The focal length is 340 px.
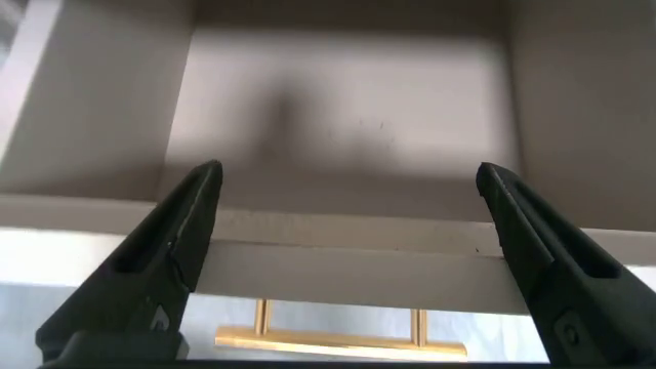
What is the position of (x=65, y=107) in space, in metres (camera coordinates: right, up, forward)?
(-0.152, 0.044, 0.194)

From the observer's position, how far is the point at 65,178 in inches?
7.58

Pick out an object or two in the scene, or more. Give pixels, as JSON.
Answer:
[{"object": "open drawer", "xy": [349, 113]}]

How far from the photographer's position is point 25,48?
179mm

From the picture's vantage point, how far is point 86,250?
0.431ft

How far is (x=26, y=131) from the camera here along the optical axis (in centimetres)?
17.2

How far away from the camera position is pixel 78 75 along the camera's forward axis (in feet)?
0.673

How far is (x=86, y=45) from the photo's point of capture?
212mm

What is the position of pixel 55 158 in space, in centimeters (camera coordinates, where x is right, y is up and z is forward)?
(-15.1, 1.4, 18.6)

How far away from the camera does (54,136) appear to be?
7.35 inches

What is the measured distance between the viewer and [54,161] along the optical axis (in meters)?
0.185
